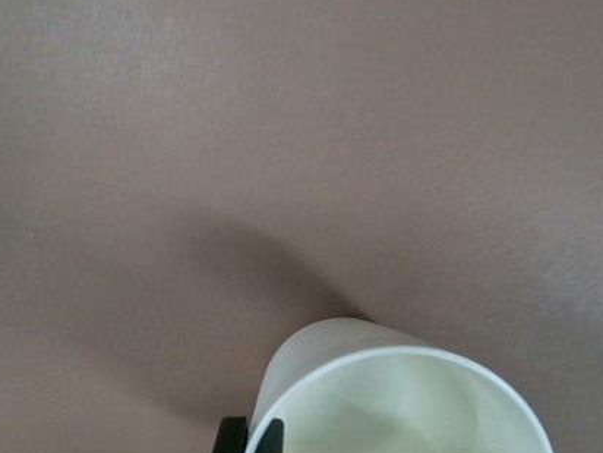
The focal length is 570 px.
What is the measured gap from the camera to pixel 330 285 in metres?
0.207

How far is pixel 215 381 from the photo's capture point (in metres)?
0.211

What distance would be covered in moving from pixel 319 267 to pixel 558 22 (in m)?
0.117

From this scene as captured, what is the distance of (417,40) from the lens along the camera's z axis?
0.197 m

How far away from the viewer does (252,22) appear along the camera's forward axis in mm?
195

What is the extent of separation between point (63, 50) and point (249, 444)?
0.147 m

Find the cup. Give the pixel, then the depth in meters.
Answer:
[413,440], 0.200 meters

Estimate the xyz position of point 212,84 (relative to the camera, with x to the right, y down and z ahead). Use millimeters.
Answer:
(-31, -49, 197)

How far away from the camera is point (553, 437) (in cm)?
21.7

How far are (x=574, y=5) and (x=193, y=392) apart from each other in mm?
192

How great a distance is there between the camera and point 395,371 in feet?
0.685

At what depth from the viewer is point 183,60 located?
196 millimetres

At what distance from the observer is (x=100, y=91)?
0.645 ft

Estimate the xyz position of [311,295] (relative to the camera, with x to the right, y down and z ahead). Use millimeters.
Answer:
(3, 25, 207)

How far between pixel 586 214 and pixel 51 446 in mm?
219
